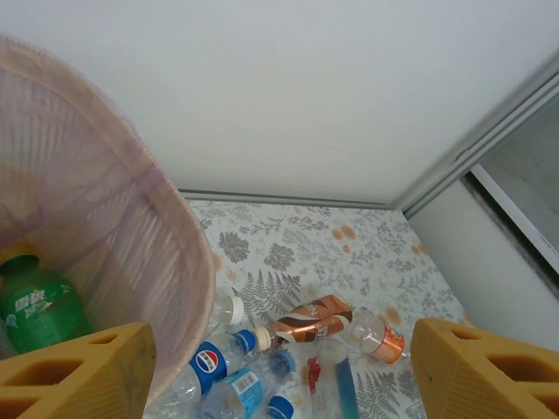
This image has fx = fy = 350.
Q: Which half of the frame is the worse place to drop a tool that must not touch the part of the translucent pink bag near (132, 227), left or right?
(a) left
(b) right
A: a
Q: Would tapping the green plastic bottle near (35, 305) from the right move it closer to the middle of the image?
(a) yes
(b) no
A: b
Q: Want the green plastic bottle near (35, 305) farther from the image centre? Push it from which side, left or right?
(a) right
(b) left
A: a
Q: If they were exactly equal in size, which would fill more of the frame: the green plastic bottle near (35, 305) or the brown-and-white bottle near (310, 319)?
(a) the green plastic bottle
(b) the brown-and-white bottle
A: a
